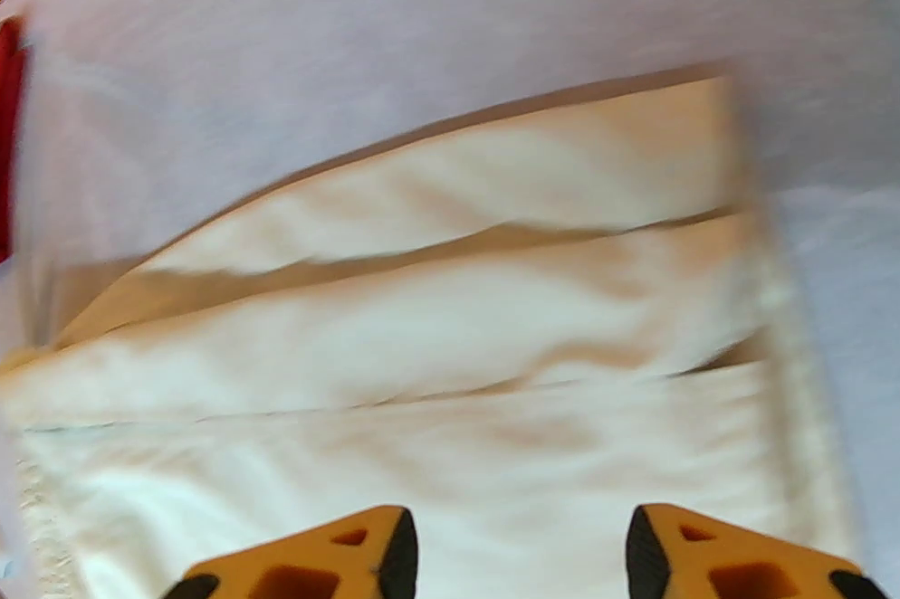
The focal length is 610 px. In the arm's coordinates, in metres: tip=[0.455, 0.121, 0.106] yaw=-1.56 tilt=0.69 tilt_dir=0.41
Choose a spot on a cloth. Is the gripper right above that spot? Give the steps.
Cloth: at (526, 327)
Going straight down, the gripper lands at: (609, 408)
Gap right in the picture ~ -0.027 m
Gap up in the picture ~ 0.027 m
Picture right, in the arm's axes = (cos(yaw), sin(yaw)) = (cos(-1.56), sin(-1.56)) = (0.011, -1.000)
Picture up, in the arm's axes = (-sin(yaw), cos(yaw)) = (1.000, 0.011)
Move = gap right * picture right + gap up * picture up = -0.027 * (0.011, -1.000) + 0.027 * (1.000, 0.011) = (0.027, 0.027) m
Target = tip + move = (0.455, 0.121) + (0.027, 0.027) = (0.482, 0.148) m
Length of the move = sqrt(0.027**2 + 0.027**2) = 0.038 m
Lined up (within 0.02 m)? 0.038 >= 0.02, so no
